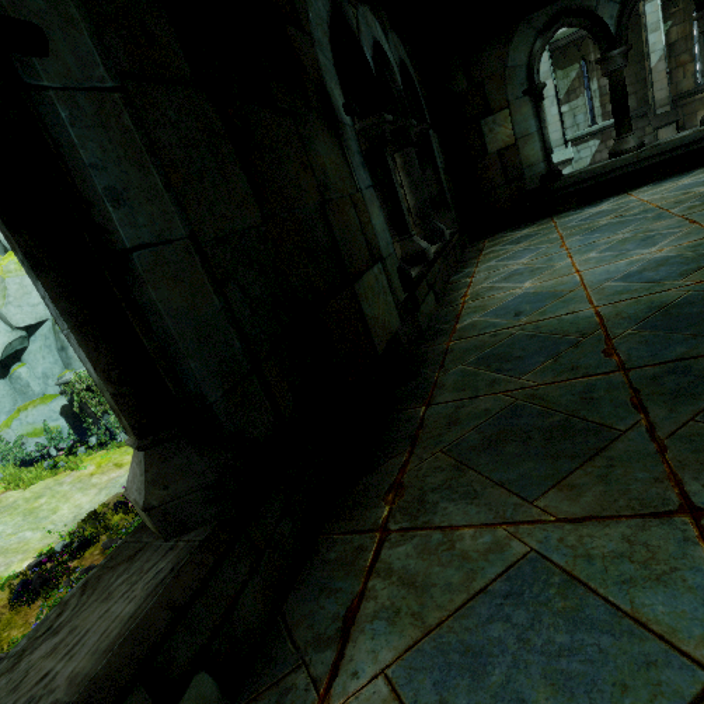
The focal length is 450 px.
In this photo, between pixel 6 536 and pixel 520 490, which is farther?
pixel 6 536

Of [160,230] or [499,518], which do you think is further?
[499,518]

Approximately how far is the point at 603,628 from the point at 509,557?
0.29 meters

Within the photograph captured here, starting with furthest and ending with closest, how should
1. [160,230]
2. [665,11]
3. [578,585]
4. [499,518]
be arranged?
[665,11] > [499,518] > [160,230] > [578,585]

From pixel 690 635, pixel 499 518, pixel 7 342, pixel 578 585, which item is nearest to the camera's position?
pixel 690 635

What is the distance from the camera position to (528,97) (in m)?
5.84

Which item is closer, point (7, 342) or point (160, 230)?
point (160, 230)

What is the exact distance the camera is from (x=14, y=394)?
83.9 ft

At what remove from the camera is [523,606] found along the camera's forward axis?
40.4 inches

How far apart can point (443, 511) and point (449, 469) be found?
0.23 metres

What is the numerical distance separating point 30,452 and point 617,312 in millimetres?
29591

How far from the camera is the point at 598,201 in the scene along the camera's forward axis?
19.3 feet

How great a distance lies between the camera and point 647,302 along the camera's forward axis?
7.91ft

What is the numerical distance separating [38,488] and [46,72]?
2203cm

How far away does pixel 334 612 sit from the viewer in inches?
48.0

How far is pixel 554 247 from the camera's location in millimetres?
4385

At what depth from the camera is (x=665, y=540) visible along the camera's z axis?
1.06 m

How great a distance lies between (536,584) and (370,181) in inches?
102

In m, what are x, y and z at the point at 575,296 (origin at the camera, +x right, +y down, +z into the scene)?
(1.44, -0.35, 2.90)

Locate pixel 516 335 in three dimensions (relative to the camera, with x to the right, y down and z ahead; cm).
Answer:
(98, -9, 264)

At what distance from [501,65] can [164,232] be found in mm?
6060

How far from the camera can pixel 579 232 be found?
4606 mm

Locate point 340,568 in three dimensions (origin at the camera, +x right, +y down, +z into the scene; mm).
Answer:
(-35, 688, 1372)
